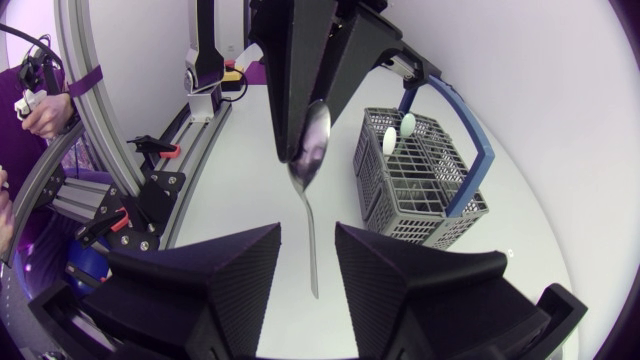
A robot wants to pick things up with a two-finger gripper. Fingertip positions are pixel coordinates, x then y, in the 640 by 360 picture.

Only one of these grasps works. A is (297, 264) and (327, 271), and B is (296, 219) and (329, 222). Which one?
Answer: A

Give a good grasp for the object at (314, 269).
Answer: [[293, 272], [332, 253]]

